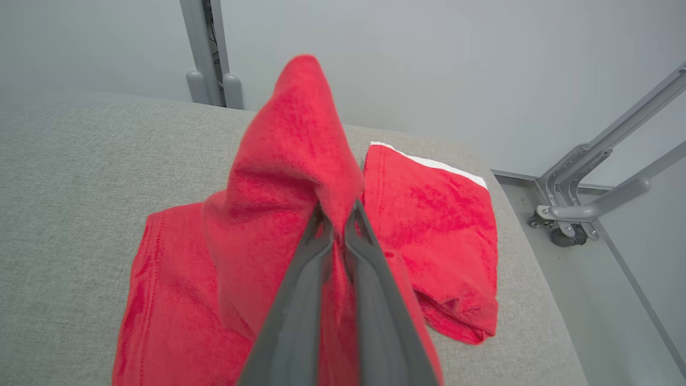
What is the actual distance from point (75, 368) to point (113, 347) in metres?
0.023

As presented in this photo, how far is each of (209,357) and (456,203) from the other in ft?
0.793

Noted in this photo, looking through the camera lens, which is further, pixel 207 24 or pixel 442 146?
pixel 207 24

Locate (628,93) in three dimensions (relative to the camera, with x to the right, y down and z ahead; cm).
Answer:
(68.4, -22.7, 58.5)

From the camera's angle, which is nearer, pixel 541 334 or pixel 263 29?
pixel 541 334

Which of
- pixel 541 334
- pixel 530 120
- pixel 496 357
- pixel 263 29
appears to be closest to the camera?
pixel 496 357

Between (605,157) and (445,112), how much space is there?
1.626 ft

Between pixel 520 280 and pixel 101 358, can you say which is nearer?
pixel 101 358

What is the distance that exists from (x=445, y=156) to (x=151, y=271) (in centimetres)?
35.7

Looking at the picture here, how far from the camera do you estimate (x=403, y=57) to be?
551 mm

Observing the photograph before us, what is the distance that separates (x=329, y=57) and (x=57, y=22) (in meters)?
0.537

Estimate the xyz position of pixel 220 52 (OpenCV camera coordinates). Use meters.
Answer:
(-0.254, -0.290, 0.551)

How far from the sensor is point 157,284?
187 millimetres

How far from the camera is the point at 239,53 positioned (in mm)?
552

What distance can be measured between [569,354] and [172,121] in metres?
0.478

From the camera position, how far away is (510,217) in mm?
323

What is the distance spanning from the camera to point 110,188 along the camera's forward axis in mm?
230

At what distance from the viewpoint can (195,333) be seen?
0.560 feet

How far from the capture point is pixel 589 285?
66.4cm

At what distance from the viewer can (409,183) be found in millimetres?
247

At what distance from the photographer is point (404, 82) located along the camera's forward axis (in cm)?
59.6

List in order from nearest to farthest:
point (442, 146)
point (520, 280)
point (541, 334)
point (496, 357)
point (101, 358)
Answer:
point (101, 358), point (496, 357), point (541, 334), point (520, 280), point (442, 146)

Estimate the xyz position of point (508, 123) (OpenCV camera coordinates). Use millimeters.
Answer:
(435, -172, 671)
